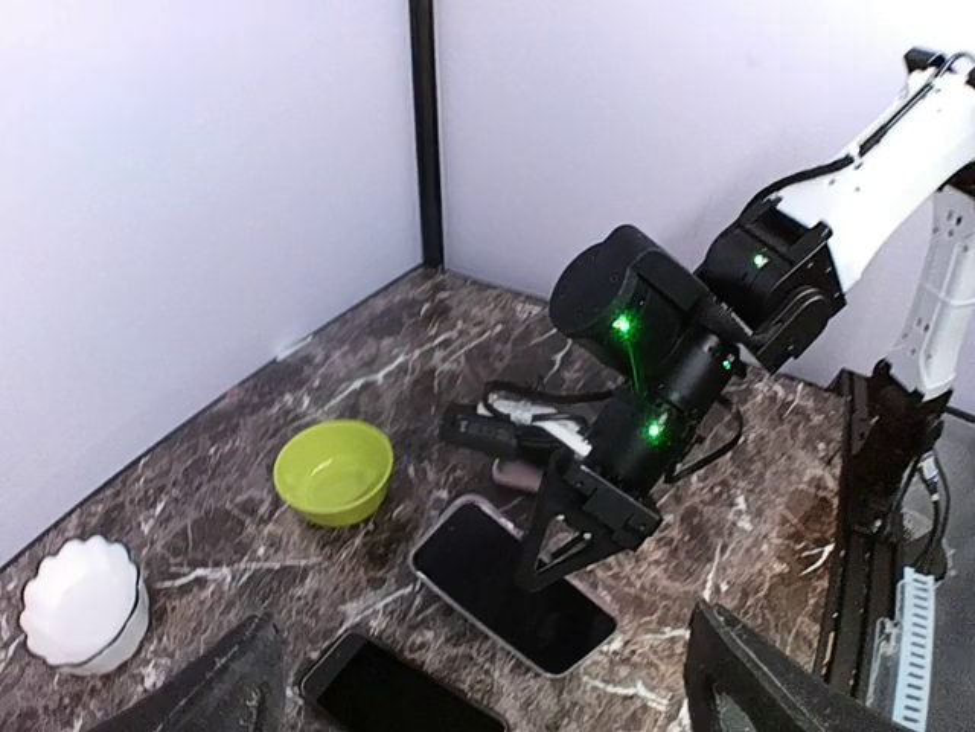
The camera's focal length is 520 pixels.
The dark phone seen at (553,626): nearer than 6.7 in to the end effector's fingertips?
No.
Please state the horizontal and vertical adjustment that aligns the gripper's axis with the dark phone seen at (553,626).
2.1 in to the right; 8.6 in down.
